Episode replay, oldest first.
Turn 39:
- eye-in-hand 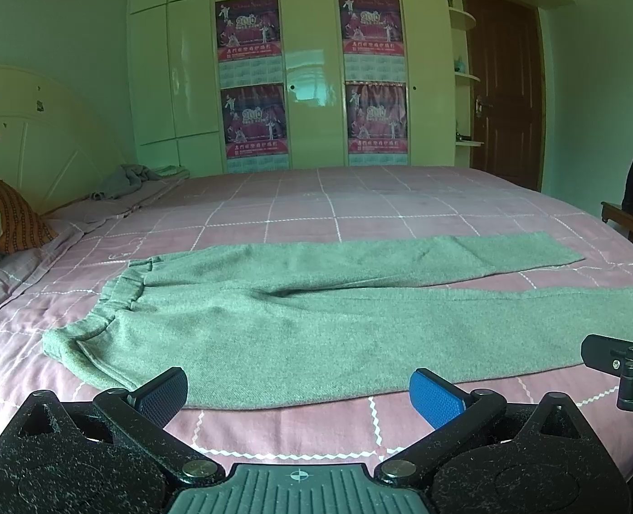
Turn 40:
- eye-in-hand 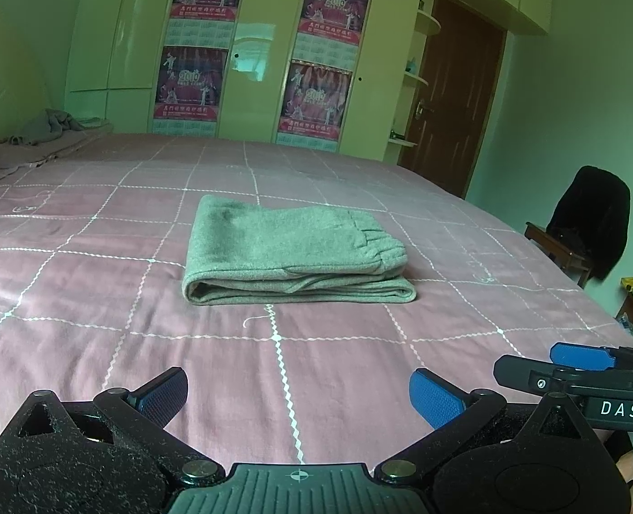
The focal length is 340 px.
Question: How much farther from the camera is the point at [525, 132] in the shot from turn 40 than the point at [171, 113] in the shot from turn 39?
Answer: 50.2 centimeters

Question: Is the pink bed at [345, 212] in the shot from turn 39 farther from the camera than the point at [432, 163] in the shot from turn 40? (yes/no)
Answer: no

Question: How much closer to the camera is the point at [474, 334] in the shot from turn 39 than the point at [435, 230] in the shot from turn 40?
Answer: 46.0 centimeters

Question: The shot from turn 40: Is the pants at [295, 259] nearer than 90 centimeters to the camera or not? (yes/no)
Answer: yes

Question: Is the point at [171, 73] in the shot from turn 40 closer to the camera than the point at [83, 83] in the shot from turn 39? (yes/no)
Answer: no

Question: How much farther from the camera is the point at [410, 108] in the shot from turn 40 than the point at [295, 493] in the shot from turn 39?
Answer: 227.0 centimeters

